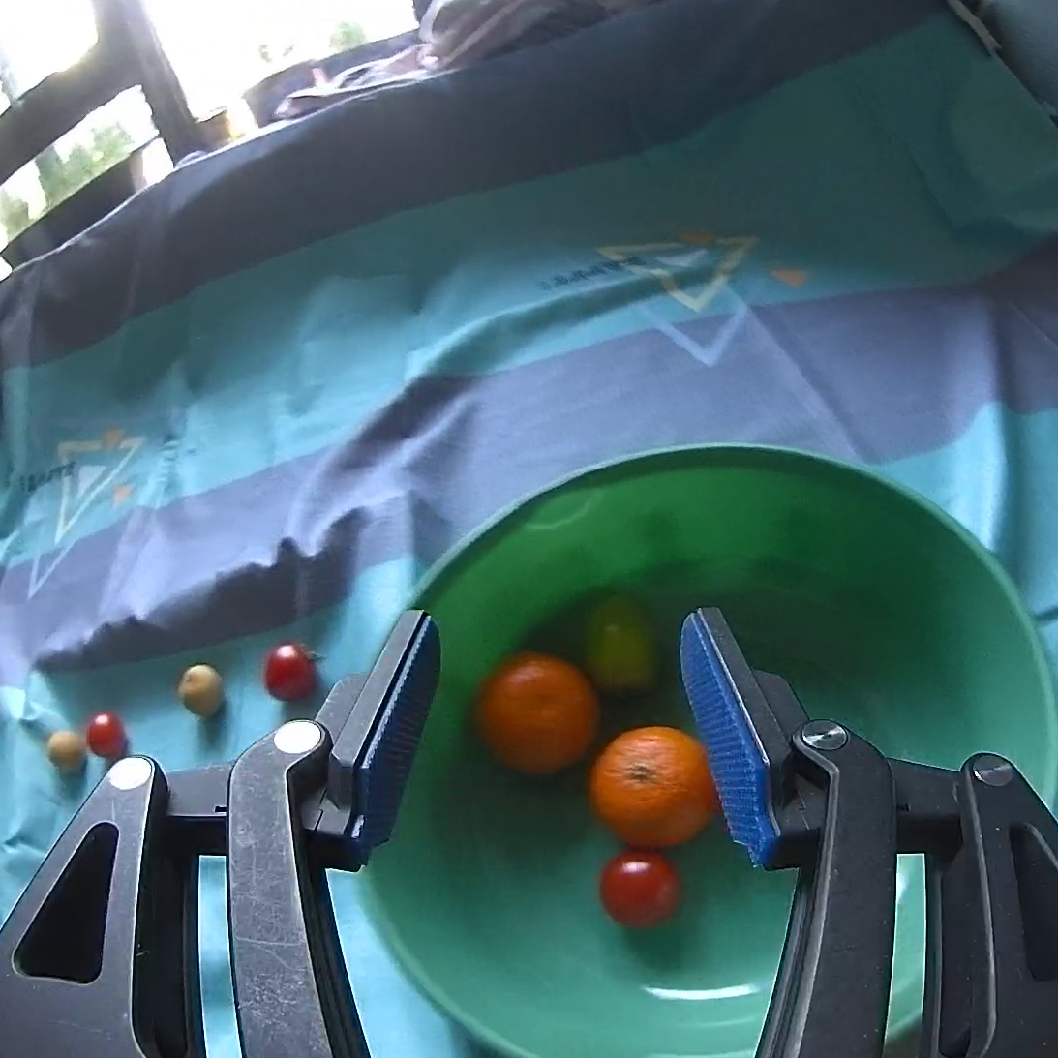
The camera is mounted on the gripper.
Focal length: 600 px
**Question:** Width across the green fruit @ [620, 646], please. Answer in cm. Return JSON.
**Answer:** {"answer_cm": 2.6}

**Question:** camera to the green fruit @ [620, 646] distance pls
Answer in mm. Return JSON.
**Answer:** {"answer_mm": 218}

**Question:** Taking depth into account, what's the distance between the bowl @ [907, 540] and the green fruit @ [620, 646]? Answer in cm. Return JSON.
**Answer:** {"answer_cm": 11.1}

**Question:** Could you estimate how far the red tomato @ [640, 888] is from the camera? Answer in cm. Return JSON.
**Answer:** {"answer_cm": 15.2}

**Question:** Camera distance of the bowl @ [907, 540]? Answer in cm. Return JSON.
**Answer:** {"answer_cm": 17.7}

